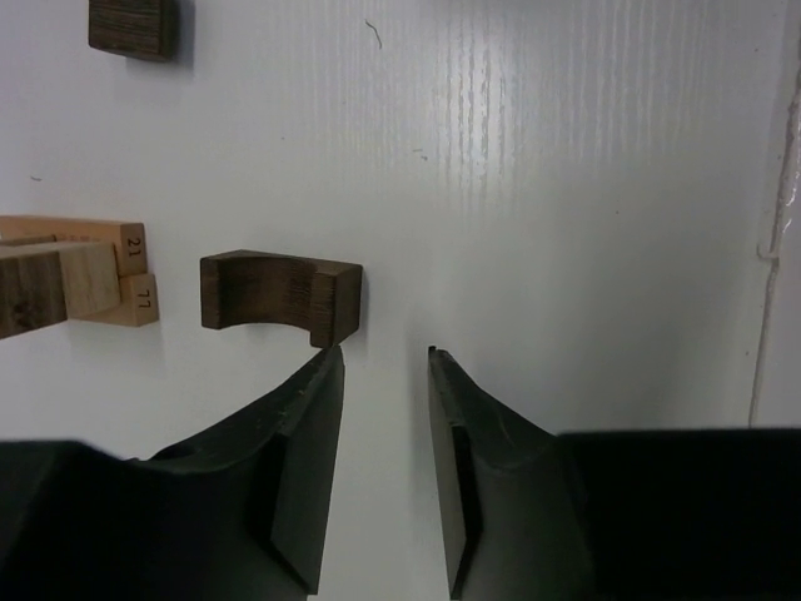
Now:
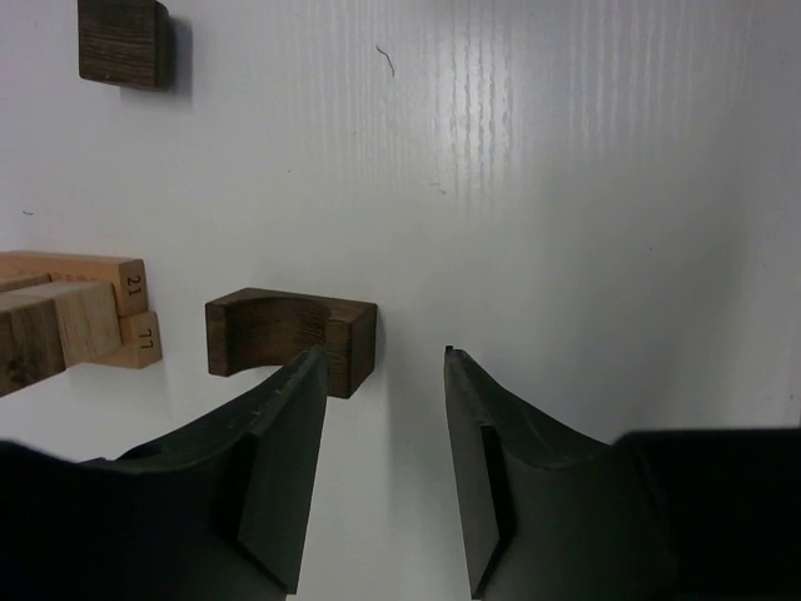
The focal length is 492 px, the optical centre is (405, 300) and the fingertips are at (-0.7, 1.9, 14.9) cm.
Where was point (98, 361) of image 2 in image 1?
[96, 317]
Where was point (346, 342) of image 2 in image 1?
[330, 295]
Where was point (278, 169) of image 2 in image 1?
[272, 137]
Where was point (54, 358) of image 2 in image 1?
[57, 307]
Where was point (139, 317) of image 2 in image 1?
[138, 278]
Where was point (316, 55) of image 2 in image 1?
[309, 29]
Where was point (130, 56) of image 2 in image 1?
[136, 26]
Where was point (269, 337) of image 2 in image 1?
[260, 294]
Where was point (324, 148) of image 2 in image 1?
[316, 116]
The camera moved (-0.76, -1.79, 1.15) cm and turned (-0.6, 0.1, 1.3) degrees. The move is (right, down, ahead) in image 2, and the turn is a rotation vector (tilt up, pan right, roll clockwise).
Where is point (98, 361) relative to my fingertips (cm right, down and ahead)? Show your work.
Same point in image 1: (96, 317)
Lens distortion: small
Corrected for the turn = (96, 317) rotated by (0.6, -0.1, -1.3) degrees = (95, 319)
Parallax in y = 319 - 361 = -42 px
Pixels from centre = 319 - 300 = 19 px
Depth = (focal length · move down - pixels from centre · move ahead) / parallax = (492 · (-1.79) - 19 · 1.15) / (-42) = (-880.68 - 21.85) / (-42) = -902.53 / (-42) = 21.5 cm
Right of the camera ≈ -13.6 cm
Down from the camera ≈ 2.7 cm
Offset = (right, down, depth) - fingertips = (-13.6, 2.7, 21.5) - (-0.7, 1.9, 14.9) = (-12.9, 0.8, 6.6) cm
Between the fingers? no
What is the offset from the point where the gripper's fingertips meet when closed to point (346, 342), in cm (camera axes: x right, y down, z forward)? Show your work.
Same point in image 1: (330, 295)
Lens distortion: small
Corrected for the turn = (330, 295) rotated by (0.6, -0.1, -1.3) degrees = (329, 292)
Parallax in y = 292 - 342 = -50 px
Pixels from centre = 292 - 300 = -8 px
Depth = (focal length · move down - pixels from centre · move ahead) / parallax = (492 · (-1.79) - (-8) · 1.15) / (-50) = (-880.68 - (-9.2)) / (-50) = -871.48 / (-50) = 17.4 cm
Right of the camera = (x - centre x) · depth / focal length = (346 - 405) · 17.4 / 492 = -2.1 cm
Down from the camera = (y - centre y) · depth / focal length = (342 - 300) · 17.4 / 492 = 1.5 cm
Offset = (right, down, depth) - fingertips = (-2.1, 1.5, 17.4) - (-0.7, 1.9, 14.9) = (-1.4, -0.4, 2.5) cm
Between the fingers? no
